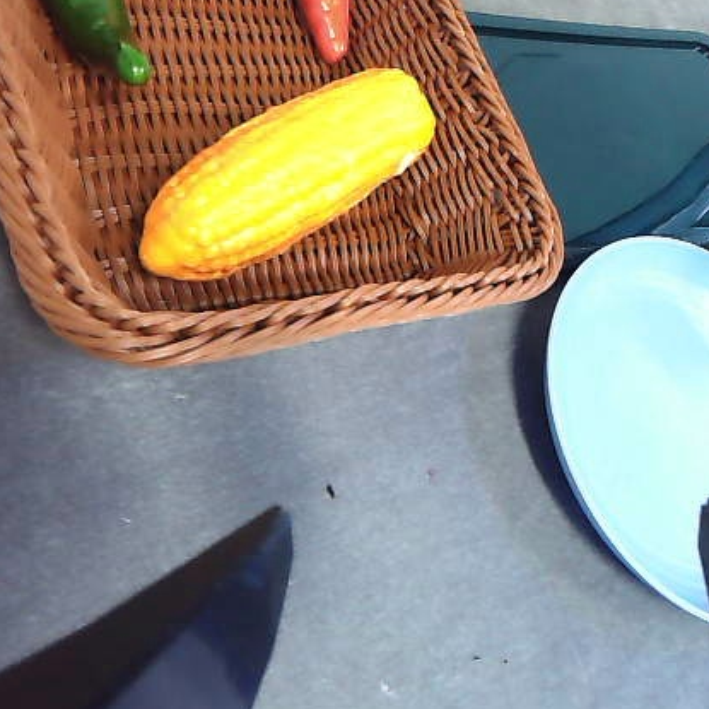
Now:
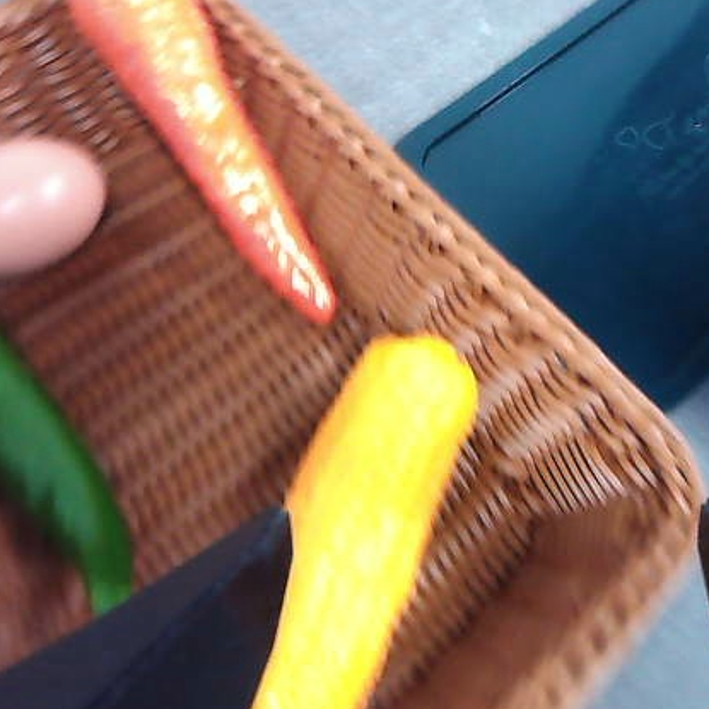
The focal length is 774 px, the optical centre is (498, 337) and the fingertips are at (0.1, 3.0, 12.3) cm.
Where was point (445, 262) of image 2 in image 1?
[448, 50]
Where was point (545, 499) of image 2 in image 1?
[434, 256]
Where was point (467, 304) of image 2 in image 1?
[450, 86]
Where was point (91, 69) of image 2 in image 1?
out of view
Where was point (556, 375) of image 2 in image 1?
[491, 153]
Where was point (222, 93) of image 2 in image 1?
out of view
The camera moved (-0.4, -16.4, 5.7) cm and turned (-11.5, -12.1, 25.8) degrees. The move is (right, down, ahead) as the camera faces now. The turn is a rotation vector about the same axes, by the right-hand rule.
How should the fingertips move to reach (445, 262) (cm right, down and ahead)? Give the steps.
Match in image 1: (448, 50)
Lens distortion: small
With the camera's turn undone = (448, 50) rotated by (11.5, 12.1, -25.8) degrees = (442, -115)
Disparity in y = -115 - 262 = -377 px
Pixels from centre = -115 - 337 = -452 px
Depth = (focal length × move down - pixels from centre × move ahead) / disparity = (774 × (-16.4) - (-452) × 5.7) / (-377) = (-12693.6 - (-2576.4)) / (-377) = -10117.2 / (-377) = 26.8 cm
Right of the camera = (x - centre x) × depth / focal length = (445 - 498) × 26.8 / 774 = -1.8 cm
Down from the camera = (y - centre y) × depth / focal length = (262 - 337) × 26.8 / 774 = -2.6 cm
From the fingertips = (right, down, depth) - fingertips = (-1.8, -2.6, 26.8) - (0.1, 3.0, 12.3) = (-1.9, -5.6, 14.5) cm
Between the fingers? no
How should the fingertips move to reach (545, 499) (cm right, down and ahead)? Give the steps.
Match in image 1: (434, 256)
Lens distortion: small
With the camera's turn undone = (434, 256) rotated by (11.5, 12.1, -25.8) degrees = (528, 99)
Disparity in y = 99 - 499 = -400 px
Pixels from centre = 99 - 337 = -238 px
Depth = (focal length × move down - pixels from centre × move ahead) / disparity = (774 × (-16.4) - (-238) × 5.7) / (-400) = (-12693.6 - (-1356.6)) / (-400) = -11337 / (-400) = 28.3 cm
Right of the camera = (x - centre x) × depth / focal length = (545 - 498) × 28.3 / 774 = 1.7 cm
Down from the camera = (y - centre y) × depth / focal length = (499 - 337) × 28.3 / 774 = 5.9 cm
From the fingertips = (right, down, depth) - fingertips = (1.7, 5.9, 28.3) - (0.1, 3.0, 12.3) = (1.6, 2.9, 16.0) cm
Between the fingers? no
